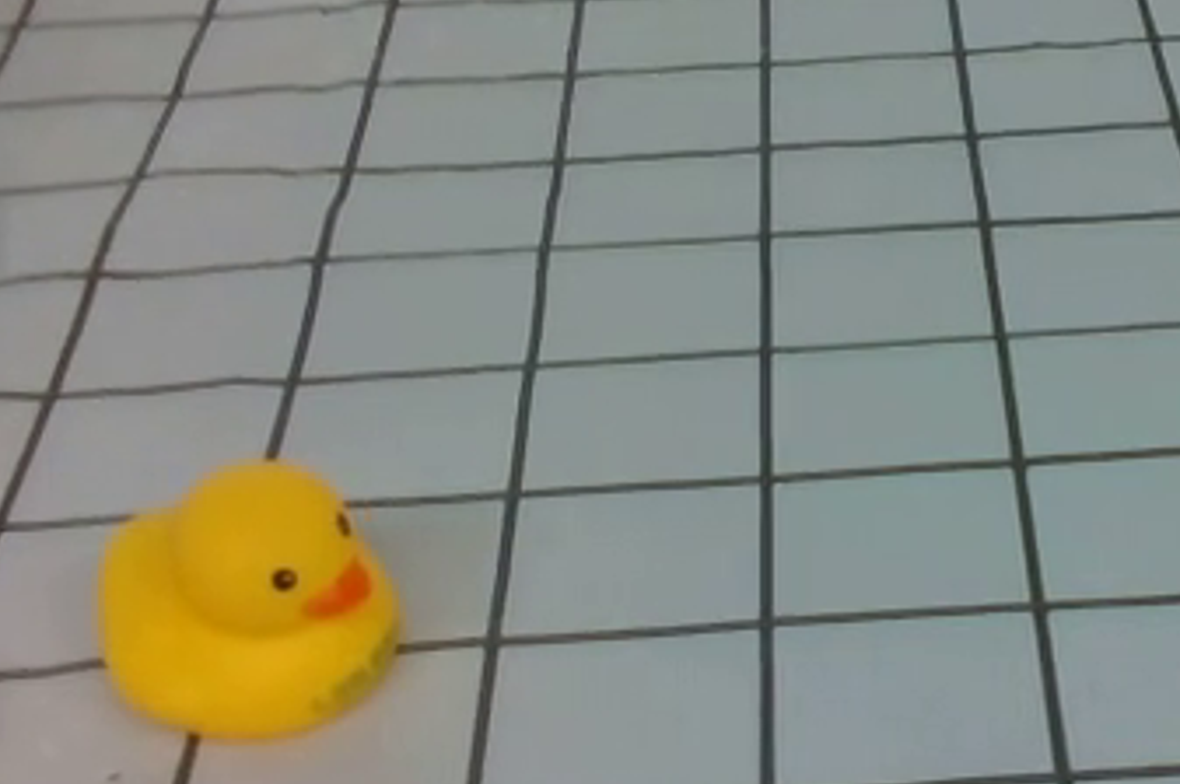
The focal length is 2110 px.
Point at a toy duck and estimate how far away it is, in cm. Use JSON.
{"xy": [243, 596], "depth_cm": 29.2}
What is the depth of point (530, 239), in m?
0.394
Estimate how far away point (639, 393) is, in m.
0.360
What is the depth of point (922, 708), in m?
0.305
